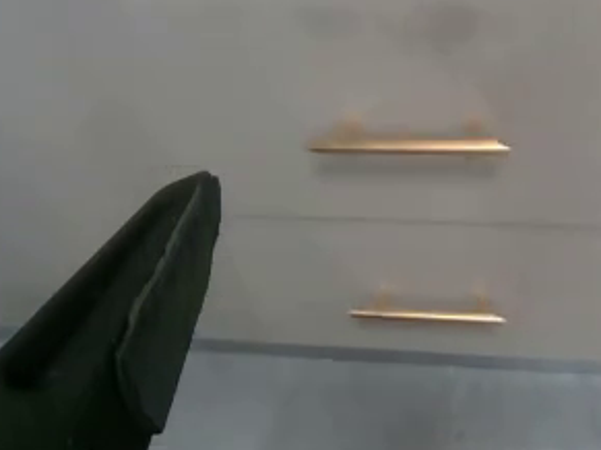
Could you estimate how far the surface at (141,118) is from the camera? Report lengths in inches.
22.8 in
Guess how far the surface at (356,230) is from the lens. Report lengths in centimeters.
63.0 cm
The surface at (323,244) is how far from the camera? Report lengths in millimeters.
657 mm
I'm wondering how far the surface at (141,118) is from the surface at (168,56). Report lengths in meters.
0.075 m
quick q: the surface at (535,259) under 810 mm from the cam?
Yep
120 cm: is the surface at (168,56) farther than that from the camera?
Nope
